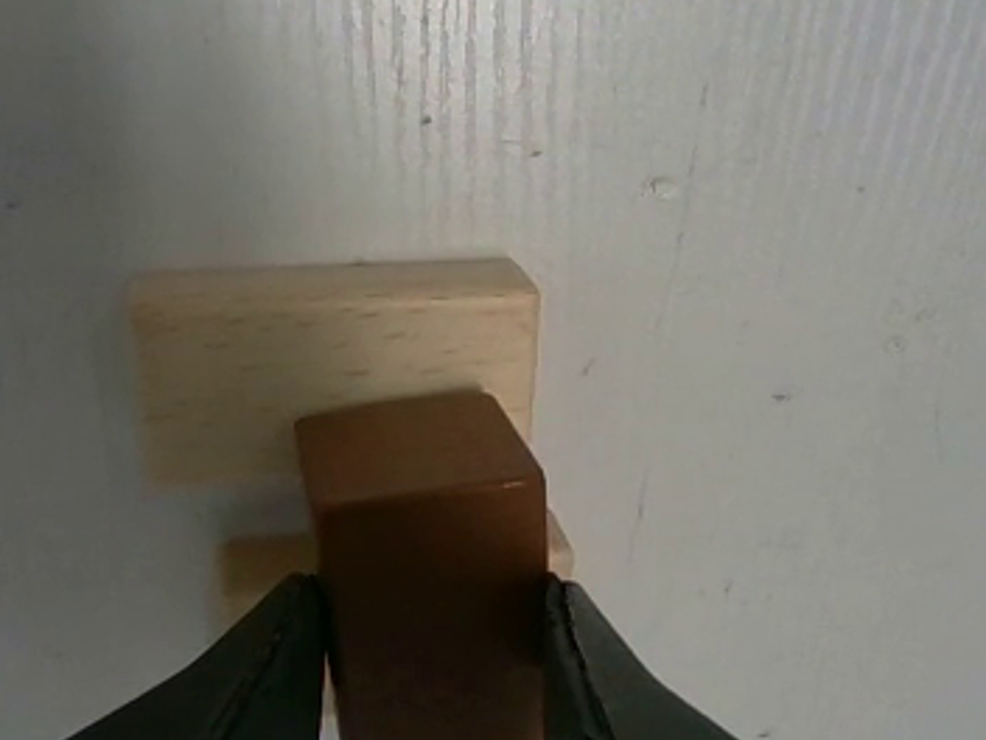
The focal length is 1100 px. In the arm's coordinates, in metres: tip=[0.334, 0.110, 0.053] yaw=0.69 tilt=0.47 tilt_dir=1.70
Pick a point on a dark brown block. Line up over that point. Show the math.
Dark brown block: pixel (429, 587)
Going straight down, the gripper lands at: (430, 584)
Gap right in the picture ≈ -0.001 m
Gap up in the picture ≈ 0.002 m
Picture right, in the arm's axes = (cos(yaw), sin(yaw)) = (cos(0.69), sin(0.69)) = (0.771, 0.637)
Picture up, in the arm's axes = (-sin(yaw), cos(yaw)) = (-0.637, 0.771)
Move = gap right · picture right + gap up · picture up = -0.001 · (0.771, 0.637) + 0.002 · (-0.637, 0.771) = (-0.002, 0.001) m
Target = tip + move = (0.334, 0.110) + (-0.002, 0.001) = (0.332, 0.111) m
Distance to move = √((-0.002)² + 0.001²) = 0.002 m
Already lined up (within 0.02 m)? 0.002 < 0.02, so yes
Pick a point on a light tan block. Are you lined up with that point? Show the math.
Light tan block: pixel (331, 362)
Going straight down, the gripper lands at: (430, 584)
Gap right in the picture ≈ -0.009 m
Gap up in the picture ≈ 0.023 m
Picture right, in the arm's axes = (cos(yaw), sin(yaw)) = (cos(0.69), sin(0.69)) = (0.771, 0.637)
Picture up, in the arm's axes = (-sin(yaw), cos(yaw)) = (-0.637, 0.771)
Move = gap right · picture right + gap up · picture up = -0.009 · (0.771, 0.637) + 0.023 · (-0.637, 0.771) = (-0.022, 0.012) m
Target = tip + move = (0.334, 0.110) + (-0.022, 0.012) = (0.312, 0.122) m
Distance to move = √((-0.022)² + 0.012²) = 0.025 m
Lined up (within 0.02 m)? 0.025 ≥ 0.02, so no
